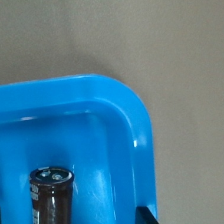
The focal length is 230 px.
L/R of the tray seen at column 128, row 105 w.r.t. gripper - right
